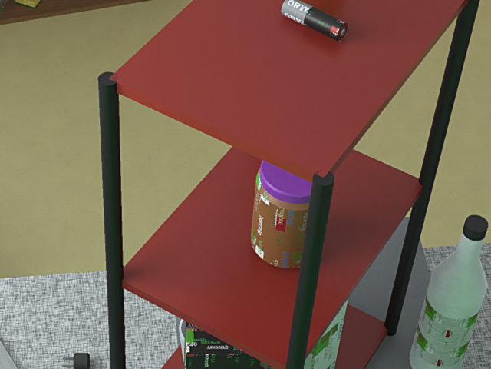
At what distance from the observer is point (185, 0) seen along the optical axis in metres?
3.715

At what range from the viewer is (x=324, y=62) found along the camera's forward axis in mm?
1181

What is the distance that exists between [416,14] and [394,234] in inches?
26.75

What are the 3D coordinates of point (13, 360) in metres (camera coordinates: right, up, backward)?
(-0.329, -0.250, -1.647)

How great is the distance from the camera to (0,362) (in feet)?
5.390

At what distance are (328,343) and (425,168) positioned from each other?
273 mm

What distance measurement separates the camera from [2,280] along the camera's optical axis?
5.776 feet

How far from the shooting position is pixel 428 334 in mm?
1613

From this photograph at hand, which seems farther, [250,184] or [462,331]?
[462,331]

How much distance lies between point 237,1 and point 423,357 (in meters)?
0.654

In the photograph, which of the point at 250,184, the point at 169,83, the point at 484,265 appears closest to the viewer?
the point at 169,83

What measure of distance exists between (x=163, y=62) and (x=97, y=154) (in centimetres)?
207.1

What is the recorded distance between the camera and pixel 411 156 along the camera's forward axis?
3.278 meters

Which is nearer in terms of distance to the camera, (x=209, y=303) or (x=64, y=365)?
(x=209, y=303)

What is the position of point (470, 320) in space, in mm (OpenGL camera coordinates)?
(306, -184, -1576)

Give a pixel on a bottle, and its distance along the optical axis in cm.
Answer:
[452, 303], 154.5 cm

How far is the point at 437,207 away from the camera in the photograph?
3.145 metres

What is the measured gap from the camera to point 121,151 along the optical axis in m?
3.222
